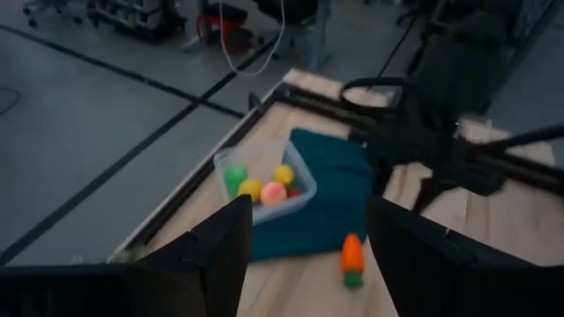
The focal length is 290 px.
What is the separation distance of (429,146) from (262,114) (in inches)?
21.88

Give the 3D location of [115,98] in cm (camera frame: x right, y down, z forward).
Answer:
(-144.1, -54.1, 241.7)

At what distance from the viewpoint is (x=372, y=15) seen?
4.039 m

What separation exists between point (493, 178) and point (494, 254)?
0.294 meters

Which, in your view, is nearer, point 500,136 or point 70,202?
point 500,136

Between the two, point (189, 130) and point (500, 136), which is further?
point (189, 130)

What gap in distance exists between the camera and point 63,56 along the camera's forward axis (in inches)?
112.17

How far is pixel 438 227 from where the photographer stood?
76mm

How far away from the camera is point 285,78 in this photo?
0.942m

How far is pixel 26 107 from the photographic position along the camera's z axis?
7.444 ft

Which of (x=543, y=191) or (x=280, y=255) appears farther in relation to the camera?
(x=543, y=191)

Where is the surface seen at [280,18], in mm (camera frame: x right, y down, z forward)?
(-32, -1449, 2884)

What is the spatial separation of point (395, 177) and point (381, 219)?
62.3 cm

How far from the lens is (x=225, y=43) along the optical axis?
3123 millimetres

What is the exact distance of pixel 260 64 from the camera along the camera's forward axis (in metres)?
2.943

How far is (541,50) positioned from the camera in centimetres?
328.9

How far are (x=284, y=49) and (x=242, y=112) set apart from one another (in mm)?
1224
